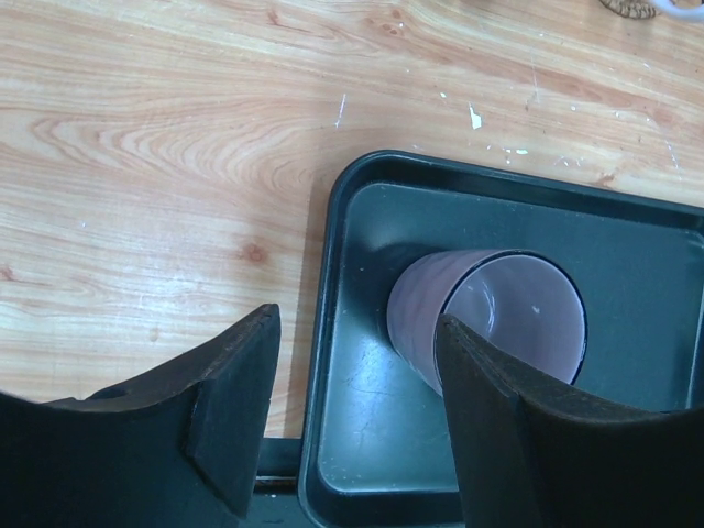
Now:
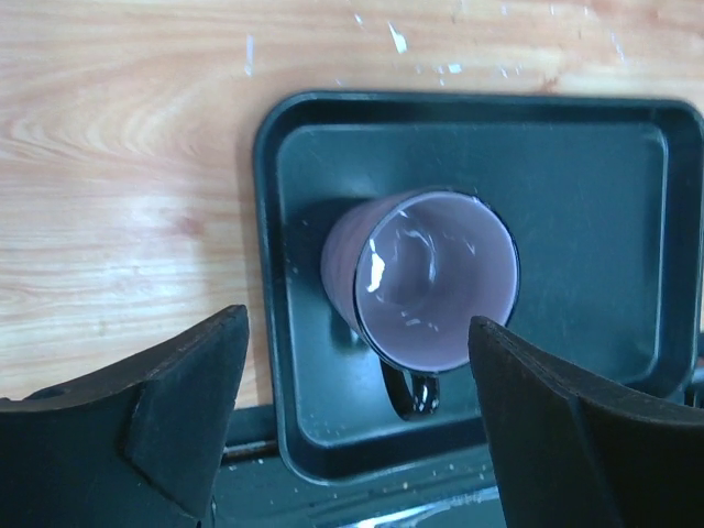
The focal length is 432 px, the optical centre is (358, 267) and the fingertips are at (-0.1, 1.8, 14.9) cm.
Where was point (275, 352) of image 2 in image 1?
[313, 386]
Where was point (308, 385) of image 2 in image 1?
[334, 427]
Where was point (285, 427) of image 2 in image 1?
[308, 463]
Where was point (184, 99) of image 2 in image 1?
[275, 139]
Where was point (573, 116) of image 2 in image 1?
[626, 212]
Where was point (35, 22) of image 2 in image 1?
[163, 54]
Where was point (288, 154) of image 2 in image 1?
[358, 204]
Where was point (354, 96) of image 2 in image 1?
[431, 160]
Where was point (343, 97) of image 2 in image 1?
[421, 159]
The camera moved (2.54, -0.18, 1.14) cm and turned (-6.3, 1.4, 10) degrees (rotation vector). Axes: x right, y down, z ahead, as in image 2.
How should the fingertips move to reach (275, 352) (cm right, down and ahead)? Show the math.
In image 1: (313, 386)
Lens distortion: small
With the camera's turn undone = (313, 386) rotated by (6.3, -1.4, -10) degrees = (320, 343)
Disparity in x = 320 − 275 = 45 px
Pixels from centre = 320 − 358 = -38 px
Depth = (focal length × move right − pixels from centre × move ahead) ÷ disparity = (432 × 2.54 − (-38) × 1.14) ÷ 45 = (1097.28 − (-43.32)) ÷ 45 = 1140.6 ÷ 45 = 25.3 cm
Right of the camera = (x − centre x) × depth ÷ focal length = (275 − 358) × 25.3 ÷ 432 = -4.9 cm
Down from the camera = (y − centre y) × depth ÷ focal length = (352 − 267) × 25.3 ÷ 432 = 5.0 cm
From the fingertips = (right, down, depth) − fingertips = (-4.9, 5.0, 25.3) − (-0.1, 1.8, 14.9) = (-4.8, 3.2, 10.4) cm
Between the fingers? no
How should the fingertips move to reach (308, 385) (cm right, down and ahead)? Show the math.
In image 1: (334, 427)
Lens distortion: small
With the camera's turn undone = (334, 427) rotated by (6.3, -1.4, -10) degrees = (348, 378)
Disparity in x = 348 − 308 = 40 px
Pixels from centre = 348 − 358 = -10 px
Depth = (focal length × move right − pixels from centre × move ahead) ÷ disparity = (432 × 2.54 − (-10) × 1.14) ÷ 40 = (1097.28 − (-11.4)) ÷ 40 = 1108.68 ÷ 40 = 27.7 cm
Right of the camera = (x − centre x) × depth ÷ focal length = (308 − 358) × 27.7 ÷ 432 = -3.2 cm
Down from the camera = (y − centre y) × depth ÷ focal length = (385 − 267) × 27.7 ÷ 432 = 7.6 cm
From the fingertips = (right, down, depth) − fingertips = (-3.2, 7.6, 27.7) − (-0.1, 1.8, 14.9) = (-3.1, 5.8, 12.8) cm
Between the fingers? no
